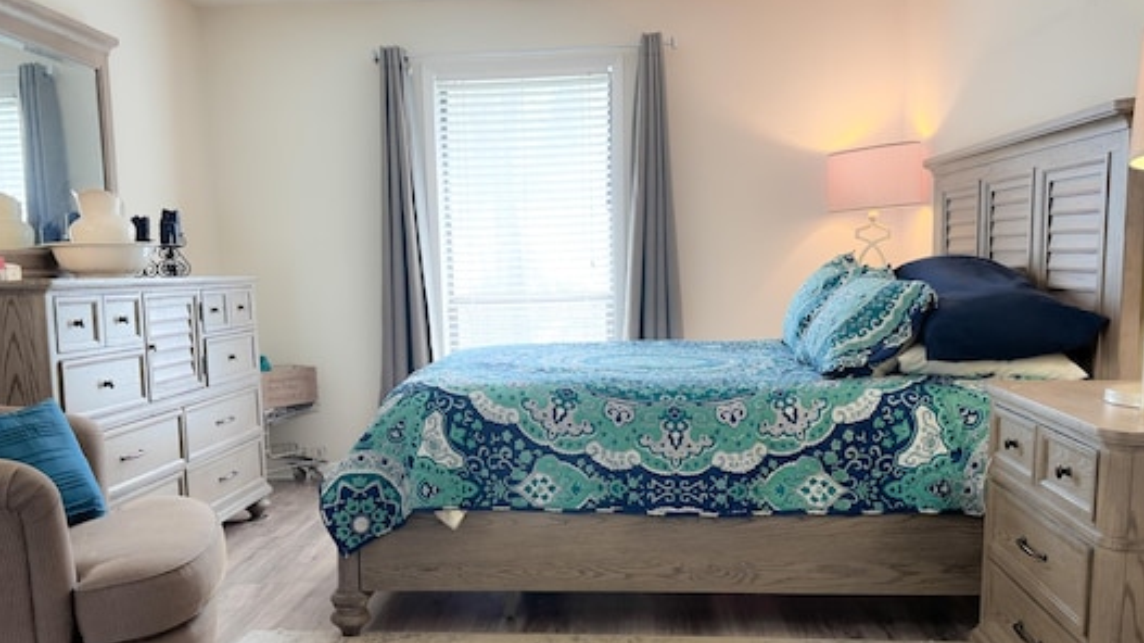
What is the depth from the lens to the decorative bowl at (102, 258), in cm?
335.9
